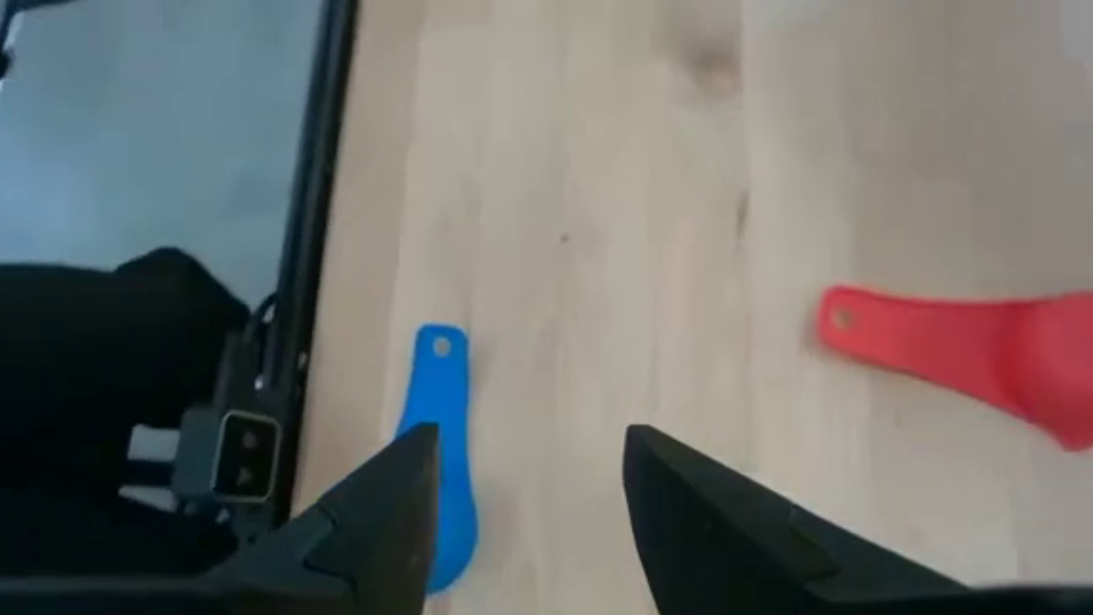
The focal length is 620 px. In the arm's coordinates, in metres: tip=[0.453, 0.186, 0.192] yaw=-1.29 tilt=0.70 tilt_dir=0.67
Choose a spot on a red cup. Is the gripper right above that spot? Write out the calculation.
Red cup: pixel (979, 353)
Spot straight below the gripper: (635, 493)
Error right in the picture ≈ 0.147 m
Error up in the picture ≈ 0.056 m
Picture right, in the arm's axes = (cos(yaw), sin(yaw)) = (cos(-1.29), sin(-1.29)) = (0.277, -0.961)
Picture up, in the arm's axes = (-sin(yaw), cos(yaw)) = (0.961, 0.277)
Move = error right * picture right + error up * picture up = 0.147 * (0.277, -0.961) + 0.056 * (0.961, 0.277) = (0.095, -0.126) m
New position = tip + move = (0.453, 0.186) + (0.095, -0.126) = (0.548, 0.060) m
Length of the move = sqrt(0.095^2 + (-0.126)^2) = 0.158 m
Lined up (within 0.02 m)? 0.158 >= 0.02, so no
